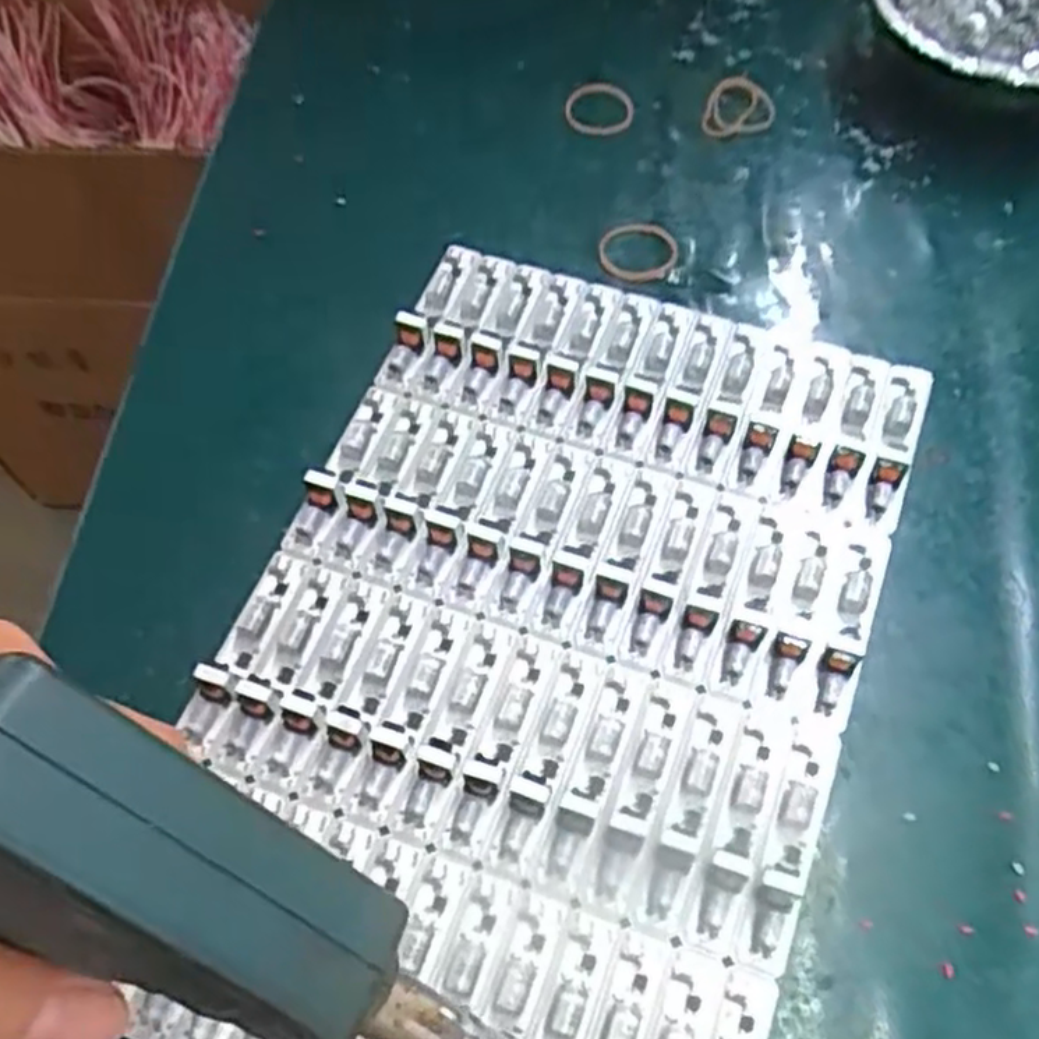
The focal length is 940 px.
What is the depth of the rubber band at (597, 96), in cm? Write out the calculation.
Endpoints: (563, 109), (634, 109)
Actual span ≈ 3.1 cm
Apparent span = 634 - 563 = 71 px
Distance from the camera = focal length × actual span / apparent span = 940 × 3.1 / 71 = 41.0 cm
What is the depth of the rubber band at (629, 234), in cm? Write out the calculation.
Endpoints: (597, 253), (678, 253)
Actual span ≈ 3.3 cm
Apparent span = 678 - 597 = 81 px
Distance from the camera = focal length × actual span / apparent span = 940 × 3.3 / 81 = 38.3 cm
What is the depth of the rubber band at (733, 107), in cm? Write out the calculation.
Endpoints: (702, 112), (775, 112)
Actual span ≈ 3.2 cm
Apparent span = 775 - 702 = 73 px
Distance from the camera = focal length × actual span / apparent span = 940 × 3.2 / 73 = 41.2 cm
